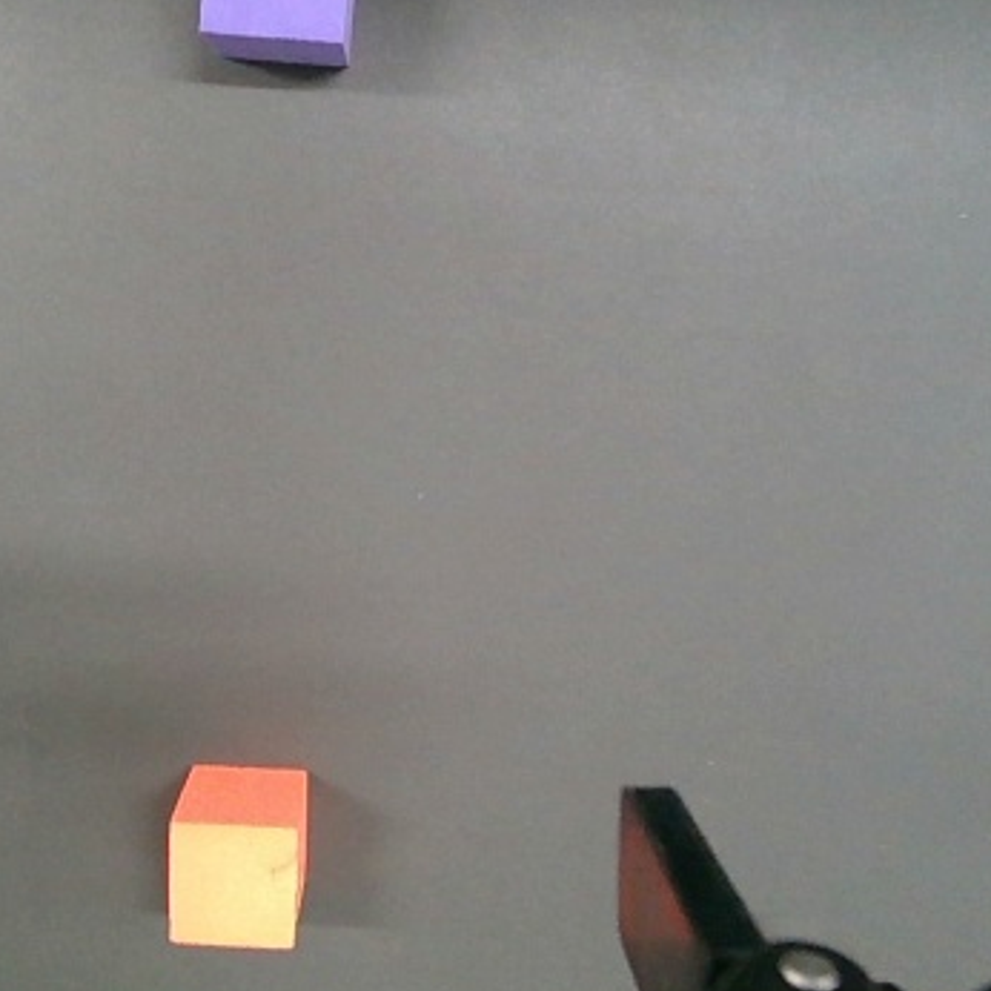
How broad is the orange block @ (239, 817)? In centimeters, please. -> 6.3 cm
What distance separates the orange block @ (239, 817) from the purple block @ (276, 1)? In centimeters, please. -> 37.0 cm
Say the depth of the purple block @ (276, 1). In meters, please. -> 0.466 m
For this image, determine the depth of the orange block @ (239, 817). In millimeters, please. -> 526 mm
